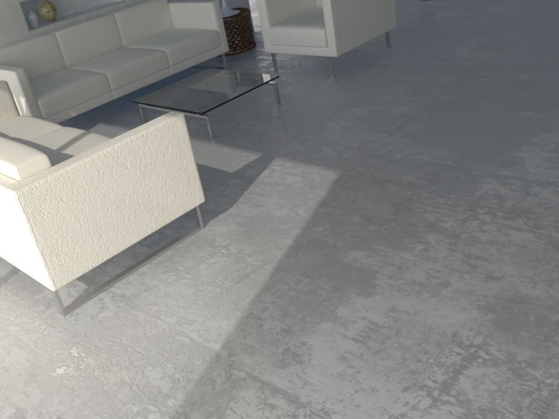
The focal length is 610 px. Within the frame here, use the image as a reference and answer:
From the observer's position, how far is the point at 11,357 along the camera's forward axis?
2289 millimetres

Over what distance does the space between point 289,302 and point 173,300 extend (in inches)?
18.7

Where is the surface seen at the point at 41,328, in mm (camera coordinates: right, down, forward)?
(-946, 474, 2418)

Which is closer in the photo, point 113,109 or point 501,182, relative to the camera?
point 501,182

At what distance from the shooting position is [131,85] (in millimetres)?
4666

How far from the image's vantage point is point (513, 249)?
7.78ft

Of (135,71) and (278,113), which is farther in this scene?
(135,71)

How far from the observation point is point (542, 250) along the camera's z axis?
2.34 metres

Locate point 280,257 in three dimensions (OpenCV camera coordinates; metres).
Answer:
(0.01, 0.20, 2.59)

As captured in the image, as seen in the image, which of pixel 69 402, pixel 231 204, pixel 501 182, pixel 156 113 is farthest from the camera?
pixel 156 113

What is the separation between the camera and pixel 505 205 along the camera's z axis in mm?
2656

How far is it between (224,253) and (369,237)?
2.06 feet

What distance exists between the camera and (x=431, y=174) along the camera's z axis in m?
3.02

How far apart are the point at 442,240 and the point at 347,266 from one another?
40 centimetres

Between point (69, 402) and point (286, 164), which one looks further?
point (286, 164)

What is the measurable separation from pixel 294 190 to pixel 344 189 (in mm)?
259

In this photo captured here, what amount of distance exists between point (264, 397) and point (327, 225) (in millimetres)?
1020

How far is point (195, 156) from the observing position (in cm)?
372

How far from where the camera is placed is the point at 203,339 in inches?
86.6

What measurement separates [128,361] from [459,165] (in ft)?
6.01

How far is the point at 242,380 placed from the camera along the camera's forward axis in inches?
78.3

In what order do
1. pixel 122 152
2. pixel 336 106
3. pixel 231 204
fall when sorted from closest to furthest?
pixel 122 152
pixel 231 204
pixel 336 106

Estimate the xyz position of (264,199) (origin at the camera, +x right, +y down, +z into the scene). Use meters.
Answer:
(-0.08, -0.05, 3.07)
